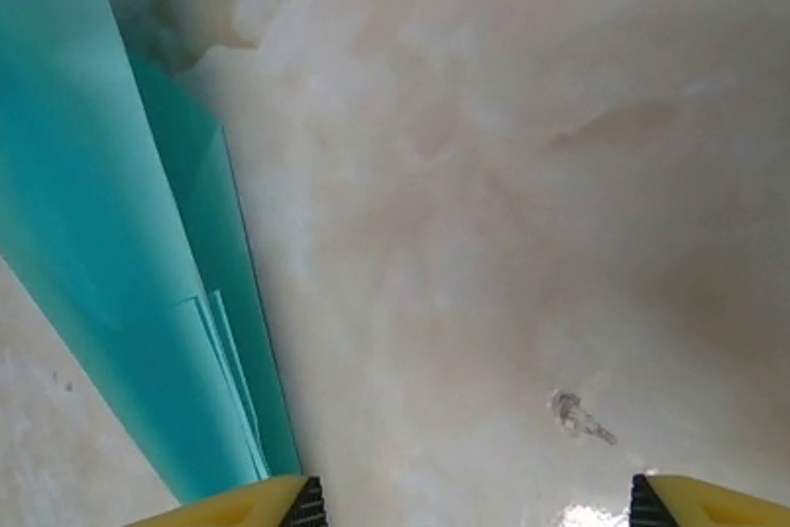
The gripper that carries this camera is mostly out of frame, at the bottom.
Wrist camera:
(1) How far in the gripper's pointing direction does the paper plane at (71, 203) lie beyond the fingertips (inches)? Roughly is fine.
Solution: Approximately 4 inches.
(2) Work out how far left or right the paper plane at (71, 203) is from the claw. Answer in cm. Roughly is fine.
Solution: 9 centimetres to the left.
